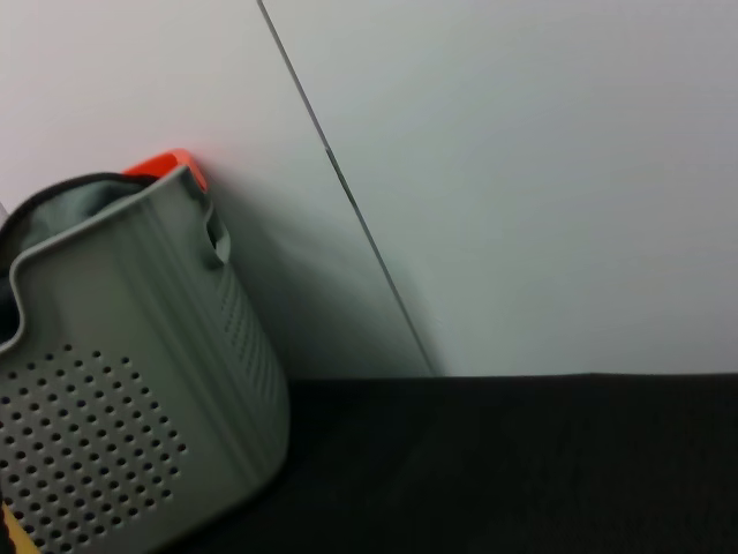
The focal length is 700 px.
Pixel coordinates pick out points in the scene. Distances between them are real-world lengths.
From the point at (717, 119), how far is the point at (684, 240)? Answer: around 7.5 cm
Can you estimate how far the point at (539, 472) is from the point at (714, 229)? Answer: around 17.5 cm
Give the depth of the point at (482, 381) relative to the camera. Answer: around 52.9 cm
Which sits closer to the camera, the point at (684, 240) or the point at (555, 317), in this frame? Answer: the point at (684, 240)
